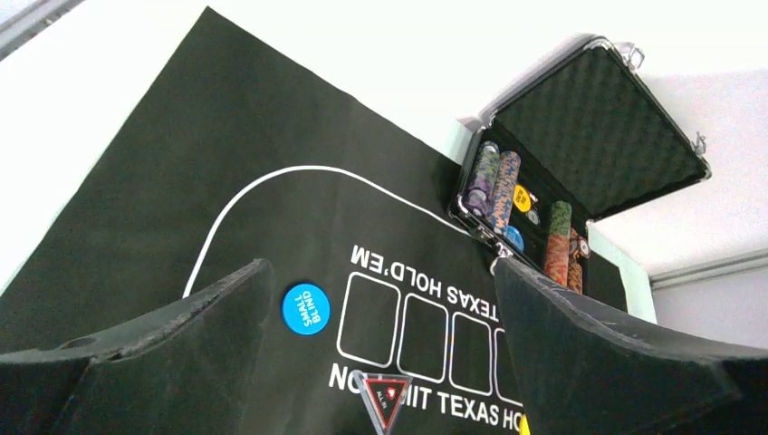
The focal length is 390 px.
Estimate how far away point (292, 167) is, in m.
0.447
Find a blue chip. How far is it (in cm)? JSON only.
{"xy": [305, 303], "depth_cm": 39.2}
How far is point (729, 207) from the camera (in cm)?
71.6
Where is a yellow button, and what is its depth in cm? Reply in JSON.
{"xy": [521, 194], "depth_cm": 68.1}
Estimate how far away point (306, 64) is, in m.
0.520
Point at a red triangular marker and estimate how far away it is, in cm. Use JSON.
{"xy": [382, 387], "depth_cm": 40.0}
